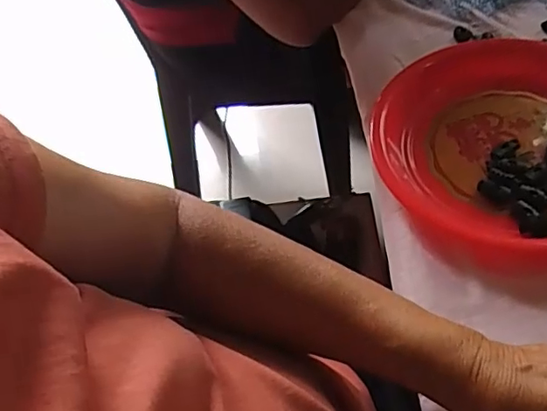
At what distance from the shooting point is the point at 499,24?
594 millimetres

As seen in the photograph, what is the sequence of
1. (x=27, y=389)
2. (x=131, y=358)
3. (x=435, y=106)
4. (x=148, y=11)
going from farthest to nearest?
(x=148, y=11)
(x=435, y=106)
(x=131, y=358)
(x=27, y=389)

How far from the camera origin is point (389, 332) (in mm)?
313

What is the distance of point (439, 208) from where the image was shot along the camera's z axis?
17.28 inches

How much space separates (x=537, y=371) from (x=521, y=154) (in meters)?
0.237

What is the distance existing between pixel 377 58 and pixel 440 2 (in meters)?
0.121

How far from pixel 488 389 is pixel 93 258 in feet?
0.777

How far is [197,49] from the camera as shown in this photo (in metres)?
0.858

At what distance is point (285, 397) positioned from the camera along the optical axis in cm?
29.3

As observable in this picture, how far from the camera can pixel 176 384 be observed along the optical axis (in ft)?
0.819

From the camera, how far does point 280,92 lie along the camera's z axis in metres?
0.899

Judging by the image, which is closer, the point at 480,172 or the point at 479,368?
the point at 479,368

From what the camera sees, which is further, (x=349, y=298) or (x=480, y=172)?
(x=480, y=172)

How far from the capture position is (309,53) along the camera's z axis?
2.690 feet

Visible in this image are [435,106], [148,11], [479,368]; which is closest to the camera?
[479,368]

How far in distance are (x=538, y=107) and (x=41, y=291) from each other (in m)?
0.464

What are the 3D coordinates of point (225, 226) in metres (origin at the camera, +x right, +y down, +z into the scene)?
(-0.028, 0.015, 0.351)

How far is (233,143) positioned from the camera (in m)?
1.250

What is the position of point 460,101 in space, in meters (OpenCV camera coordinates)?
(0.186, -0.102, 0.530)

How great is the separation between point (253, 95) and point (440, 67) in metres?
0.420

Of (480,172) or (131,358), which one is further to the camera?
(480,172)

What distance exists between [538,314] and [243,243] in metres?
0.226

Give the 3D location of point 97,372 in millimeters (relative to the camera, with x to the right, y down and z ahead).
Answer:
(-72, 70, 233)
